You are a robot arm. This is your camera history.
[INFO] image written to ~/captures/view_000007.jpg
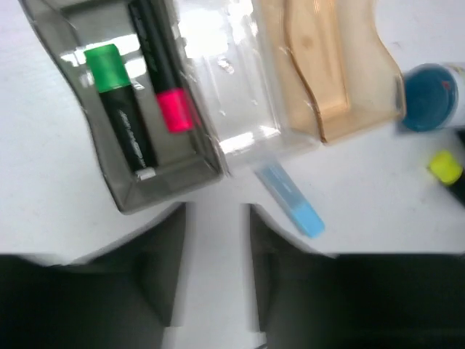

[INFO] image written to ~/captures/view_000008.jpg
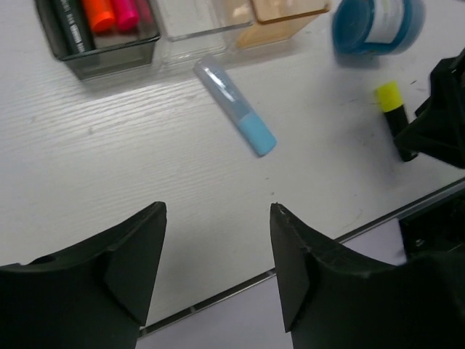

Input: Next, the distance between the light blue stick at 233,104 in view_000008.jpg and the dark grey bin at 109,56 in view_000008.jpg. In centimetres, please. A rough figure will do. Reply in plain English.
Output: I get 12 cm.
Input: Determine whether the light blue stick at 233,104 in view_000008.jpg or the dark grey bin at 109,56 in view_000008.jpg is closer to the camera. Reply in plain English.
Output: Closer: the dark grey bin
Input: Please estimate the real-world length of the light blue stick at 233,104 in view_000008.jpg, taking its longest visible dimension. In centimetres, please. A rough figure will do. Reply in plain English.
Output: About 12 cm, I think.
